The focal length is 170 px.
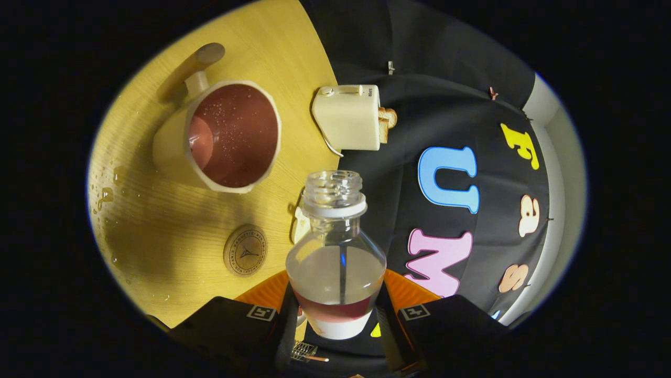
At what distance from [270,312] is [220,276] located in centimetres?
16.0

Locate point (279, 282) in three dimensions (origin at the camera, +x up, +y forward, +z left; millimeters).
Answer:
(-74, 106, 45)

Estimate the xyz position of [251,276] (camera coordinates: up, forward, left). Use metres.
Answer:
(-0.147, 0.216, 0.140)

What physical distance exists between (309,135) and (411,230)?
0.53 metres

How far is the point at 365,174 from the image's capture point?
2.281ft

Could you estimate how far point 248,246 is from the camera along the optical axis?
218 millimetres

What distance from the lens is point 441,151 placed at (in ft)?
2.15

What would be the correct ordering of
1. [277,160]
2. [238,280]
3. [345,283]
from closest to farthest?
1. [345,283]
2. [238,280]
3. [277,160]

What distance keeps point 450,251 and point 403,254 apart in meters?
0.21

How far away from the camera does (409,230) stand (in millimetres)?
618

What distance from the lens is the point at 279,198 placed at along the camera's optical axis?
0.31 meters

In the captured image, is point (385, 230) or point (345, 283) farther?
point (385, 230)

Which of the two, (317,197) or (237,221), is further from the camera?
(237,221)

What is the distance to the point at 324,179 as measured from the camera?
8.6 centimetres

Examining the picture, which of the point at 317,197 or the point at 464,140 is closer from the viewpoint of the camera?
the point at 317,197

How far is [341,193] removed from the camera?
0.09 meters

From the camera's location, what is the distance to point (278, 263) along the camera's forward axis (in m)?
0.30

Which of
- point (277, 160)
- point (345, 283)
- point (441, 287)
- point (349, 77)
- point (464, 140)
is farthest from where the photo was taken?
point (349, 77)

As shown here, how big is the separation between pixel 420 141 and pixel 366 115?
1.528 feet

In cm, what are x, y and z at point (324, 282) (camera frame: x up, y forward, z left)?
(-5.4, 8.2, 0.9)

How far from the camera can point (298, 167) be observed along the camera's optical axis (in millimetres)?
382

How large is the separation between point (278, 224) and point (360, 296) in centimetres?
25.8

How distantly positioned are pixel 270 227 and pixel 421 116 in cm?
85.4
